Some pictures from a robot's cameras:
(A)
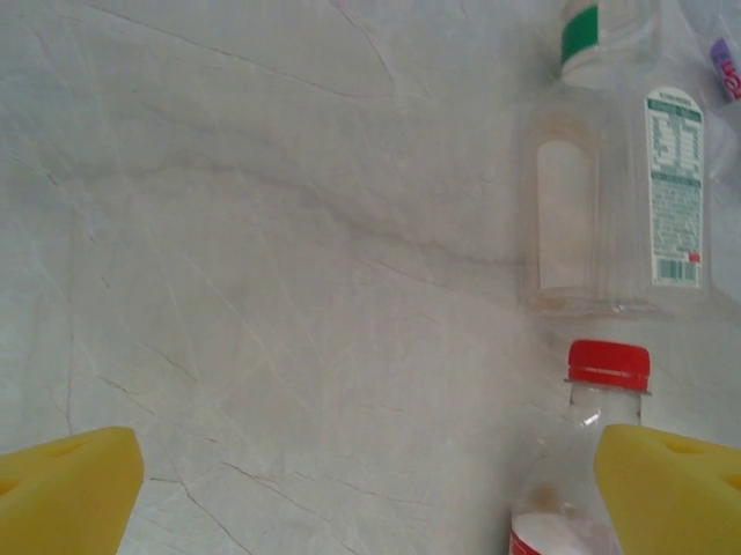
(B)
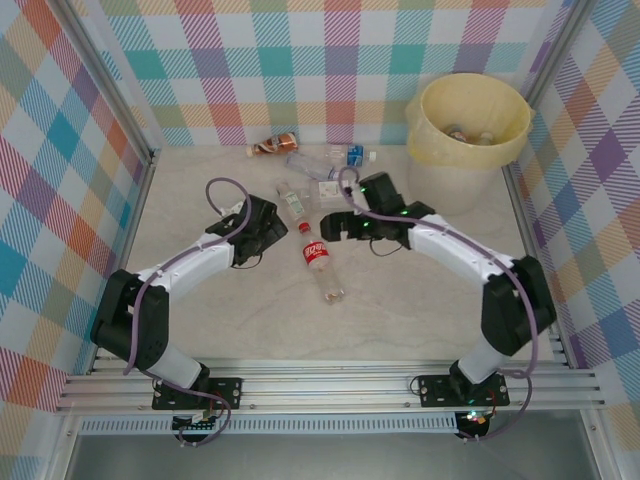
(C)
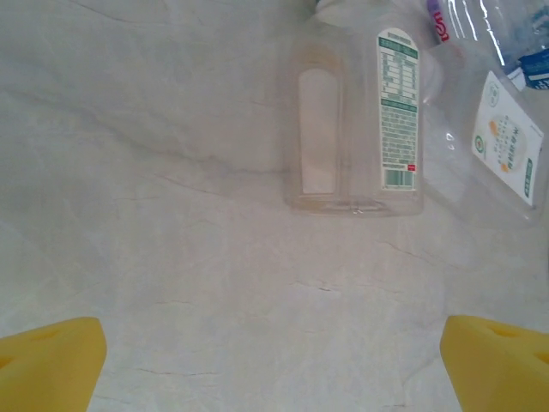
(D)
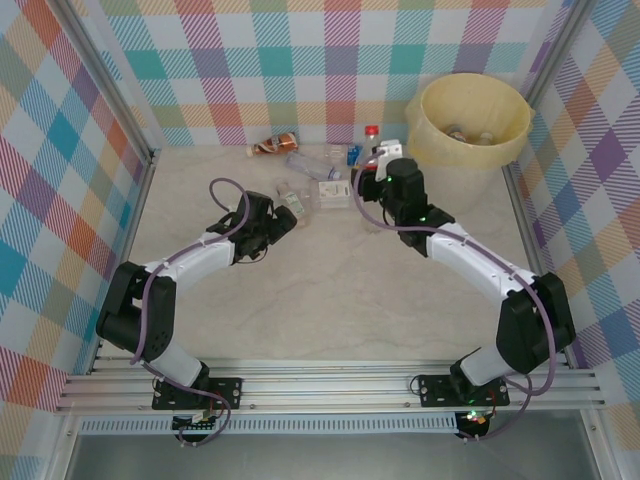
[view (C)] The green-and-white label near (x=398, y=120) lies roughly 12 centimeters from the fingertips.
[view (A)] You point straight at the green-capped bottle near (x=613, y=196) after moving 9 centimeters to the right and 3 centimeters up.
